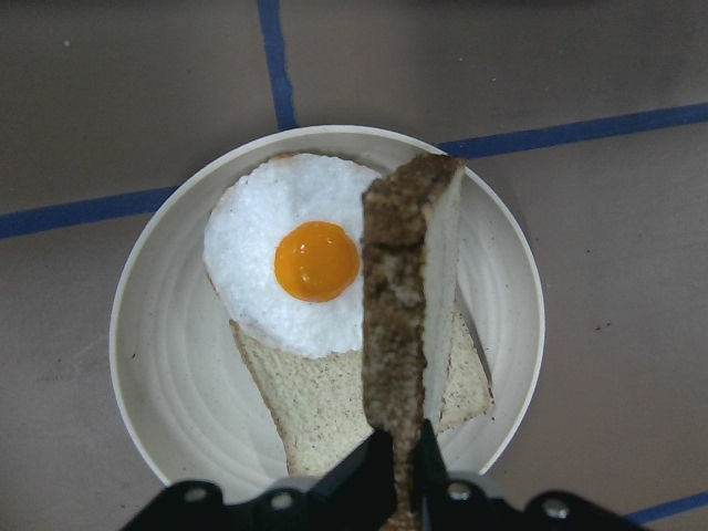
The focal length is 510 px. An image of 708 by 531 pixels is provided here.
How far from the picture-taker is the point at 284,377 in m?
0.239

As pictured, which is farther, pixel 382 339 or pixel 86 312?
pixel 86 312

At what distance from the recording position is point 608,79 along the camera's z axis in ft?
0.861

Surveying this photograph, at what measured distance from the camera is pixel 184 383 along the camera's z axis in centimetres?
24.2

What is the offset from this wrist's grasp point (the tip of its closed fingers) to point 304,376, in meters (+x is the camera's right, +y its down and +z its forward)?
(-0.036, -0.006, 0.081)

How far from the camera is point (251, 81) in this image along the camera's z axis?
23.2 cm

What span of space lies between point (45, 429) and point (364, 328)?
0.631 ft

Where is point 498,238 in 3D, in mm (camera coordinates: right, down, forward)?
(68, -13, 248)

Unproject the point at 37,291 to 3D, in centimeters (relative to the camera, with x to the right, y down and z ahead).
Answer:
(-14.4, 1.2, 23.1)

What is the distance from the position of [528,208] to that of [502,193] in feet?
0.054

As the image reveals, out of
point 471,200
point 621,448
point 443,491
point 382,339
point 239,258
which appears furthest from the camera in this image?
point 621,448

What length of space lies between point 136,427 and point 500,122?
221 millimetres

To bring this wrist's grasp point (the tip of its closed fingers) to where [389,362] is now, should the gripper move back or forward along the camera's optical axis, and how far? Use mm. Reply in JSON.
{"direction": "back", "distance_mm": 24}

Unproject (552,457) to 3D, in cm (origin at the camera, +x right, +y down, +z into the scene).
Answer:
(11.3, 11.1, 29.7)

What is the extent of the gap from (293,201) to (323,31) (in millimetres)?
81

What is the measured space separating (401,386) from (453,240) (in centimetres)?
4.9

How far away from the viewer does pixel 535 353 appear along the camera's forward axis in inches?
10.00

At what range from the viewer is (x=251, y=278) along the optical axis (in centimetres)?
22.2

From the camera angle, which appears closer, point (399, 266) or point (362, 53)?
point (399, 266)

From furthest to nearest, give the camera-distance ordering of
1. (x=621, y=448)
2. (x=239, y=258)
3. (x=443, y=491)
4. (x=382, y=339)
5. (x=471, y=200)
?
(x=621, y=448), (x=471, y=200), (x=239, y=258), (x=382, y=339), (x=443, y=491)

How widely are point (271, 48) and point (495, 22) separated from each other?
108 mm

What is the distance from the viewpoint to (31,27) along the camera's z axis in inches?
8.37

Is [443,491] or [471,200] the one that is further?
[471,200]

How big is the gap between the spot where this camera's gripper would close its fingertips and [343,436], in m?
0.094

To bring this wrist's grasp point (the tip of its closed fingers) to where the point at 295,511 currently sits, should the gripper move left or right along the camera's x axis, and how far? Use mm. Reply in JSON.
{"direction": "left", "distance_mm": 24}

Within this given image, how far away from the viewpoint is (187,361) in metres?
0.241

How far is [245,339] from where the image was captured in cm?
23.2
